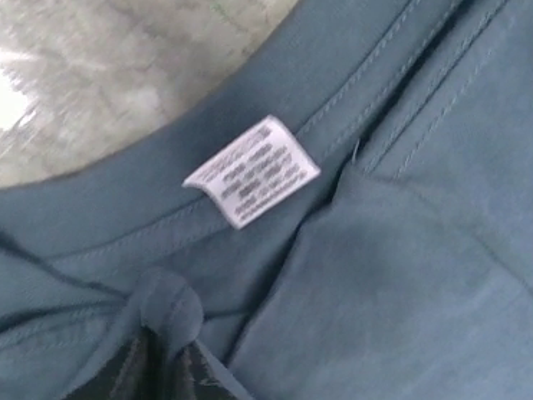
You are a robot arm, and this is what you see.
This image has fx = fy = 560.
width of the small white printed care label at [253, 171]	0.026 m.
range to the small white printed care label at [253, 171]	0.146 m.
